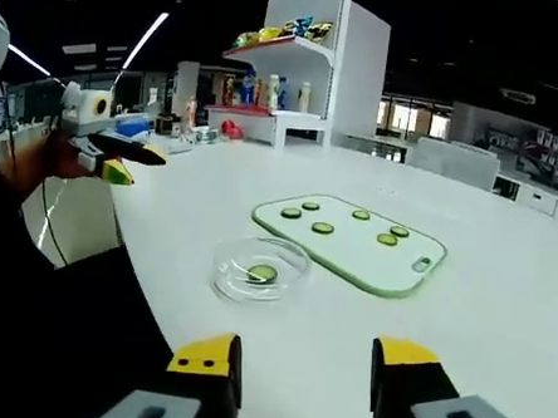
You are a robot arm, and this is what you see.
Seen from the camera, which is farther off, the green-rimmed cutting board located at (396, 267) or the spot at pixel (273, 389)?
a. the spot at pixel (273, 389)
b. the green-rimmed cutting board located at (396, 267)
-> b
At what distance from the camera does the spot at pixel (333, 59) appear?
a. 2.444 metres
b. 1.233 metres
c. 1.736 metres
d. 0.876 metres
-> b
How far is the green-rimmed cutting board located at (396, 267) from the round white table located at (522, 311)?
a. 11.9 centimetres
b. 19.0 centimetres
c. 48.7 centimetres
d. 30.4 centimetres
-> b
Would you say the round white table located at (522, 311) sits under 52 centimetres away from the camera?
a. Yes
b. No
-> a
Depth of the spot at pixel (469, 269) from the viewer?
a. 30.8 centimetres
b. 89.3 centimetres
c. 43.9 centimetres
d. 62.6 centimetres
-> a
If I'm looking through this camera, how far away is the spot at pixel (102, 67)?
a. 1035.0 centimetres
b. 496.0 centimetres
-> b
